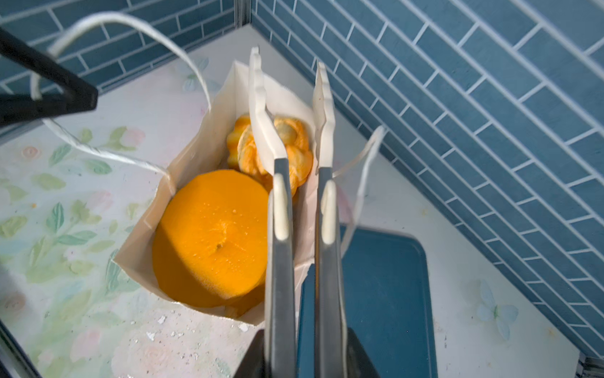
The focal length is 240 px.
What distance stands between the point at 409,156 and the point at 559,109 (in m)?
0.27

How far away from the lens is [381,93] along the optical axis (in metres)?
0.57

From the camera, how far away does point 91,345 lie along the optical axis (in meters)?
0.36

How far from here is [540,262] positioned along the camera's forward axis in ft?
1.69

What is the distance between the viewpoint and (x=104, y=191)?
44.6 centimetres

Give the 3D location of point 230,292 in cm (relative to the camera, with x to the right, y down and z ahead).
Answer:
(-6.0, 8.1, 20.0)

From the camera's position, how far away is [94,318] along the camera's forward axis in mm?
372

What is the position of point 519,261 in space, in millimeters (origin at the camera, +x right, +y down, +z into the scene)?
(495, 155, 548)

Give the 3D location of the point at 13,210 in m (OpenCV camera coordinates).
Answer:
(-0.481, 0.033, 0.404)

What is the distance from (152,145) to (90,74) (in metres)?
0.20

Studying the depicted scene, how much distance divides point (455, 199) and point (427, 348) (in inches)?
12.45

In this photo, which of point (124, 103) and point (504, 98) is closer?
point (504, 98)

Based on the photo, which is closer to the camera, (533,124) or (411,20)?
(533,124)

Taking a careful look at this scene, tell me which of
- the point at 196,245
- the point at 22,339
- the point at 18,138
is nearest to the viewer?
the point at 196,245

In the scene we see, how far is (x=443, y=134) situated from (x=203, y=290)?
1.737ft

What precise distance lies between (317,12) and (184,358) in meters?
0.70

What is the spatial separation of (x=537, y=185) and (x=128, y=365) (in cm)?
74.5

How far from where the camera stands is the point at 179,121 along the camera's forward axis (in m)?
0.54

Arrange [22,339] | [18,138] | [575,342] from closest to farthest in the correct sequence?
[22,339]
[18,138]
[575,342]

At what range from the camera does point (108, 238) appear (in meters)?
0.42

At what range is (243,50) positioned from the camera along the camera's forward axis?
0.67m

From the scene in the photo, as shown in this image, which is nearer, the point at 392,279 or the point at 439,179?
the point at 392,279

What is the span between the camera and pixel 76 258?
0.40m
